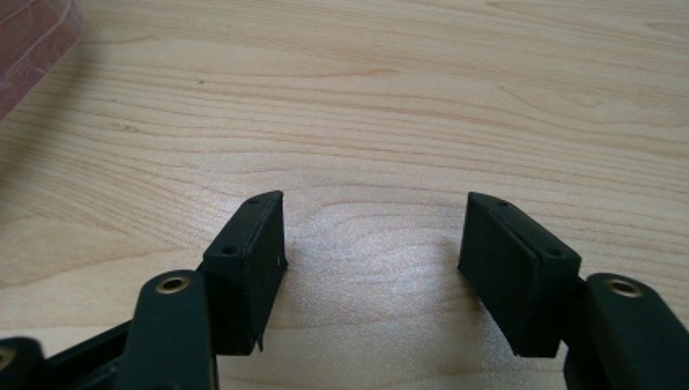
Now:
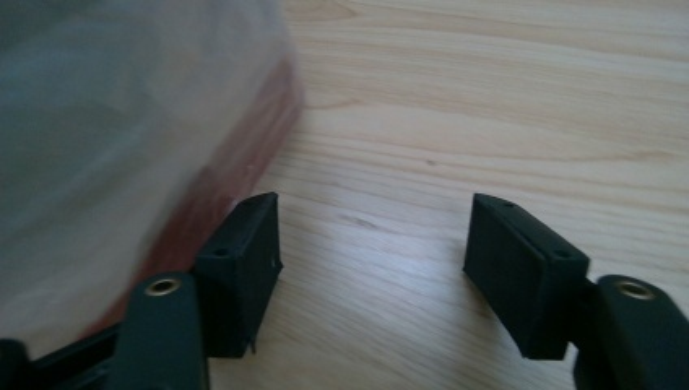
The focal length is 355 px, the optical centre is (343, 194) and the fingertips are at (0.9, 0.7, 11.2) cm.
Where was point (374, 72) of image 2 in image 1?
[176, 14]
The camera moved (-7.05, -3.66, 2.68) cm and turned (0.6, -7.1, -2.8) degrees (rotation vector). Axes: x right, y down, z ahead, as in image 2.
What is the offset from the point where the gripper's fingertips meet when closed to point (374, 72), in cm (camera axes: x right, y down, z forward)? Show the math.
Match in image 1: (176, 14)
Lens distortion: small
Corrected for the turn = (176, 14) rotated by (-0.6, 7.1, 2.8) degrees = (236, 20)
Shift in x = 236 - 374 = -138 px
Pixels from centre = 236 - 343 = -107 px
Depth = (focal length × move right - pixels from centre × move ahead) / shift = (355 × (-7.05) - (-107) × 2.68) / (-138) = (-2502.75 - (-286.76)) / (-138) = -2215.99 / (-138) = 16.1 cm
Right of the camera = (x - centre x) × depth / focal length = (374 - 343) × 16.1 / 355 = 1.4 cm
Down from the camera = (y - centre y) × depth / focal length = (72 - 194) × 16.1 / 355 = -5.5 cm
Offset = (right, down, depth) - fingertips = (1.4, -5.5, 16.1) - (0.9, 0.7, 11.2) = (0.5, -6.2, 4.9) cm
Is that point where the fingertips would close? no
